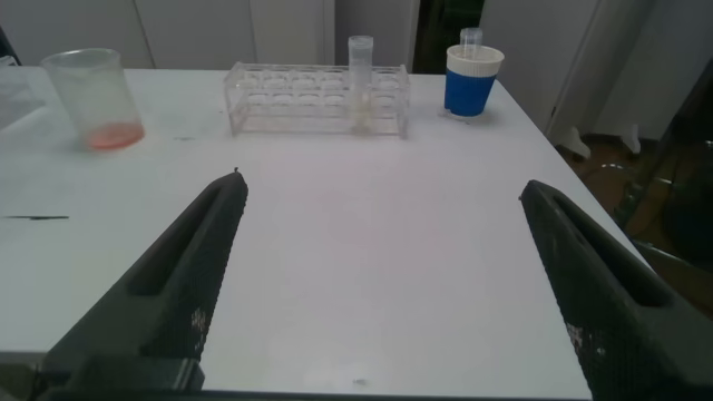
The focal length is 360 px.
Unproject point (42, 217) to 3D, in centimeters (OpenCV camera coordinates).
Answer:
(-31.3, 1.3, 36.0)

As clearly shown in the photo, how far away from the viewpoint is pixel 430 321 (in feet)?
0.912

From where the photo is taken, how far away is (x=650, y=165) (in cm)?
101.3

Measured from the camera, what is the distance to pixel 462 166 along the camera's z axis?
0.442 meters

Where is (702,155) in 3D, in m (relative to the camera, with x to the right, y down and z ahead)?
(1.278, -0.180, 1.312)

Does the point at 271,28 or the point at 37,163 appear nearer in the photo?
the point at 37,163

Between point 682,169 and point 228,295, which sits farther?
point 682,169

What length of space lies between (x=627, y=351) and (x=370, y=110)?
0.451 metres

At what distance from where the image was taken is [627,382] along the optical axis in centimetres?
7.2

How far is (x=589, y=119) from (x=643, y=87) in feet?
0.820

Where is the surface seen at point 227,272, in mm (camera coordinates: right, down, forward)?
(-108, 59, 312)

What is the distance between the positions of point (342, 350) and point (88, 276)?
226 mm

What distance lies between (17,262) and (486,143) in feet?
1.715

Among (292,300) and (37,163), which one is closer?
(292,300)

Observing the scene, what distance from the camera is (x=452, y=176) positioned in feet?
1.395

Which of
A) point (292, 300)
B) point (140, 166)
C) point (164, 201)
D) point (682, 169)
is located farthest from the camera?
point (682, 169)

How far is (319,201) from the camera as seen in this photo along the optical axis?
15.21 inches

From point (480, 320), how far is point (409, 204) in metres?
0.144

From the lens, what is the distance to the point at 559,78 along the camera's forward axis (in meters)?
1.488

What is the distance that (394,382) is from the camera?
242 mm

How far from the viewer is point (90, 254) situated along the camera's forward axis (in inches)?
12.72

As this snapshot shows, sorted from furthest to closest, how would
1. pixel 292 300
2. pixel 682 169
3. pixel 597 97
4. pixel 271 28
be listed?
1. pixel 597 97
2. pixel 682 169
3. pixel 271 28
4. pixel 292 300

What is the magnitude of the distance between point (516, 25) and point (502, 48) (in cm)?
9.5
